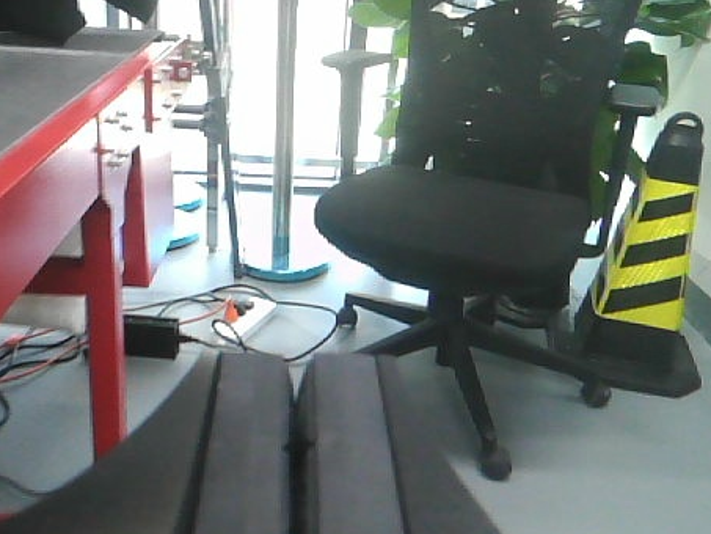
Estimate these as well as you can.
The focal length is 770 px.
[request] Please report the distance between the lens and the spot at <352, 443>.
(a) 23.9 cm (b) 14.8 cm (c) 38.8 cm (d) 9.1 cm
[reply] (d) 9.1 cm
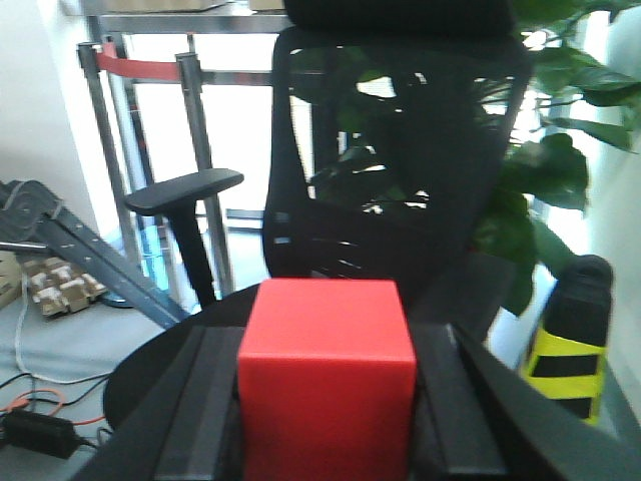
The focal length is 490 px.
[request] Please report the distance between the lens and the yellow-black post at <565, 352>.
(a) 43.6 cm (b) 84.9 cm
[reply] (b) 84.9 cm
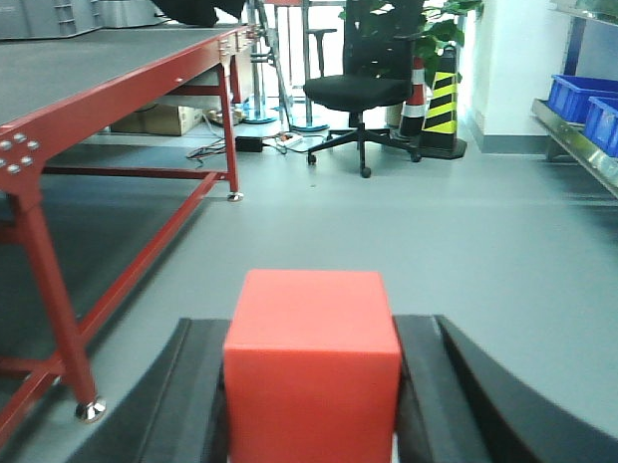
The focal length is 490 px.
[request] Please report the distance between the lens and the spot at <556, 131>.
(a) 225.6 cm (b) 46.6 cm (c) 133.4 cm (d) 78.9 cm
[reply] (a) 225.6 cm
